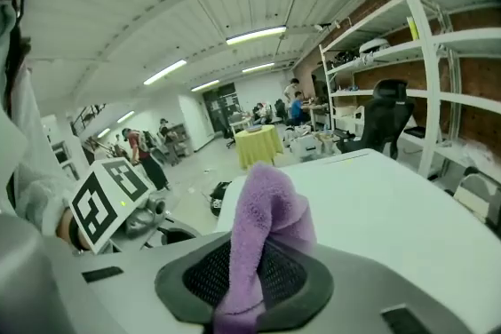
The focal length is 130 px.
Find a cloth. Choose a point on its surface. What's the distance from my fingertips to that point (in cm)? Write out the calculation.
Where the fingertips would meet: at (239, 228), depth ≈ 10.7 cm
Cloth: at (260, 146), depth ≈ 179.8 cm
Forward = object depth − fingertip depth = 179.8 − 10.7 = 169.1 cm
Right of the fingertips ≈ 18.2 cm
Down from the fingertips ≈ -31.3 cm
Straight-line distance = √(forward² + right² + down²) = √(169.1² + 18.2² + (-31.3)²) = 172.9 cm
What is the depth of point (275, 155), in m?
1.914
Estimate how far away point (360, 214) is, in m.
0.238
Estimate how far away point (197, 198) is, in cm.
204.0
